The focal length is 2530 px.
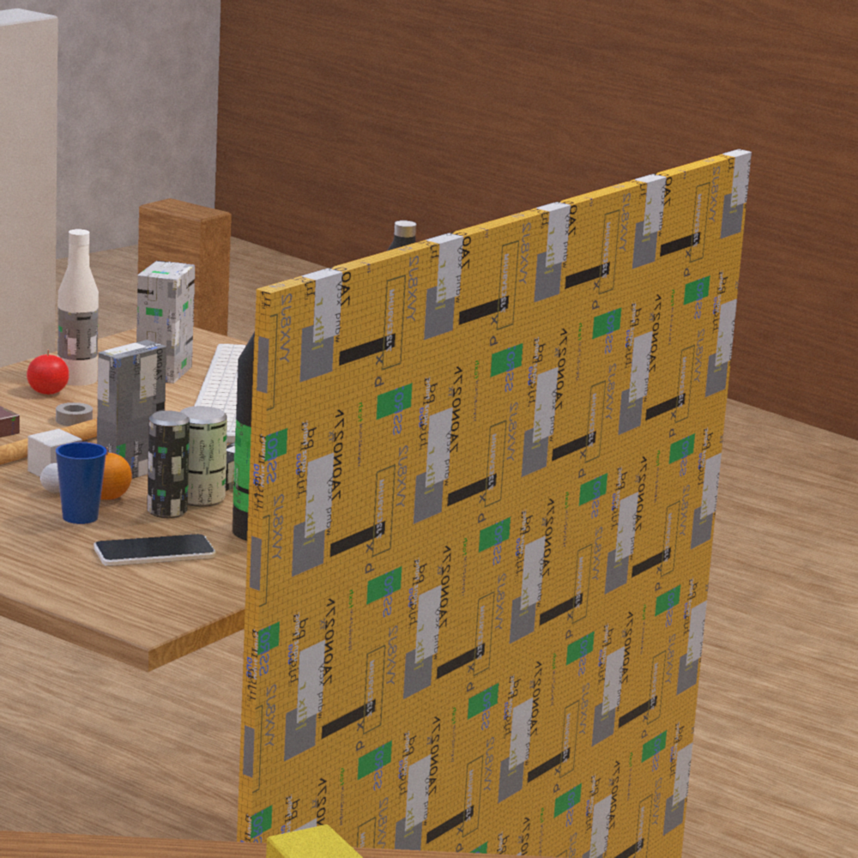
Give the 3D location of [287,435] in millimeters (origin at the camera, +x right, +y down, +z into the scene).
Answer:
(-153, 7, 2751)

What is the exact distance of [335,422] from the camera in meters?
2.82

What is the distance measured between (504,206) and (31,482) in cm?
352.9

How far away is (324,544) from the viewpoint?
2856mm

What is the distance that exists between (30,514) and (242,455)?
30.3 centimetres

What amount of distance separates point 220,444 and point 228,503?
8.7cm

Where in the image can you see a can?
(168, 464)

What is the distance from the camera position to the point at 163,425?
3.27 metres

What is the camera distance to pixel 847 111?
19.533ft

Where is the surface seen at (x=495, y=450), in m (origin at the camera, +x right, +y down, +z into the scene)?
(0.082, 0.026, 3.107)

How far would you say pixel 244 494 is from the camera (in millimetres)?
3237

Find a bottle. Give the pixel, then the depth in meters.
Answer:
(78, 313), 3.782 meters

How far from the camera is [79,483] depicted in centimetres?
325.3

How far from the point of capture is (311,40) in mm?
7207

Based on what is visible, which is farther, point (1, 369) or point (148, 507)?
point (1, 369)

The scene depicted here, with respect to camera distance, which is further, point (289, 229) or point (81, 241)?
point (289, 229)

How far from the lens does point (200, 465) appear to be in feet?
10.95

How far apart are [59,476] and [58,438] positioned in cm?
17.7

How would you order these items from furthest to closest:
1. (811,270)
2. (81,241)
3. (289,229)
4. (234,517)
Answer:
(289,229)
(811,270)
(81,241)
(234,517)
